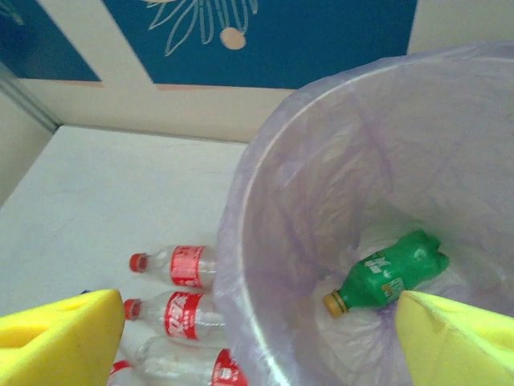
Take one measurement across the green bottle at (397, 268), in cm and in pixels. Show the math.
Real span ~ 16.4 cm
Endpoints: (328, 309), (439, 244)
Span in pixels = sqrt((439 - 328)**2 + (309 - 244)**2) = 129 px
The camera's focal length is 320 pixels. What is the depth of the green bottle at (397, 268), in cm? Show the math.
Distance from the camera = focal length * real span / span in pixels = 320 * 16.4 / 129 = 40.7 cm
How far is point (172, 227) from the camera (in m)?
0.562
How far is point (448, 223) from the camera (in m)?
0.365
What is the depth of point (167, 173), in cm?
63.0
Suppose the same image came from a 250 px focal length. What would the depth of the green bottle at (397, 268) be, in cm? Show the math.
Distance from the camera = focal length * real span / span in pixels = 250 * 16.4 / 129 = 31.8 cm
